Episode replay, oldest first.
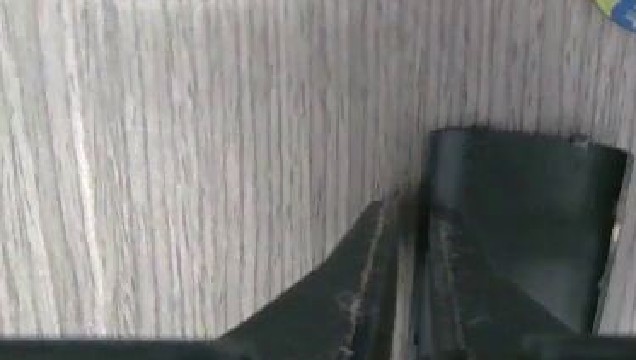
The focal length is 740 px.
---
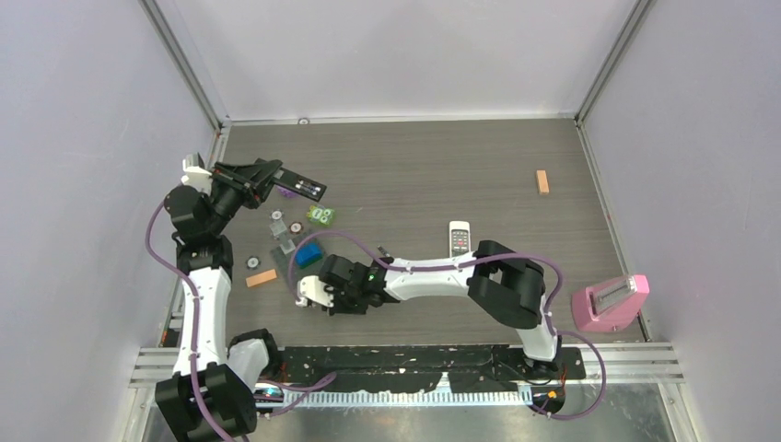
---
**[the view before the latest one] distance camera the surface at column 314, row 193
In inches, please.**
5.9 inches

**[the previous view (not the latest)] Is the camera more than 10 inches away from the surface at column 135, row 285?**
no

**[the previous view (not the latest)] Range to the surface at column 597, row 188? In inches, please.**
5.6 inches

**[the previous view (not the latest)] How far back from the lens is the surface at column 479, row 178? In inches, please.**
5.6 inches

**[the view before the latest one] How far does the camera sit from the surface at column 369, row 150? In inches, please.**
5.8 inches

